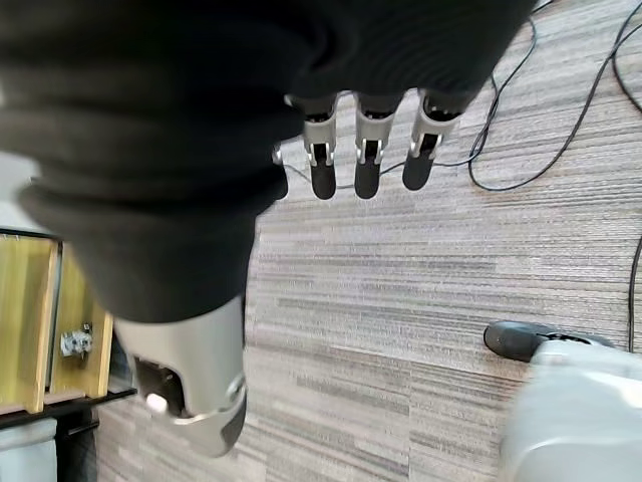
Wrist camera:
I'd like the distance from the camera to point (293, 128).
2.5 inches

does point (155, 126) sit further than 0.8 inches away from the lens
yes

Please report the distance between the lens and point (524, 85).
23.2 inches

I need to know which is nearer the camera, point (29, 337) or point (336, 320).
point (336, 320)

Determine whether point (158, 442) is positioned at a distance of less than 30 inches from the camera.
no

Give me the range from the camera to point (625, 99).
20.0 inches

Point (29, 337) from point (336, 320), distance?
38.5 inches

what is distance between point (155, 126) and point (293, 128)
1.1 inches

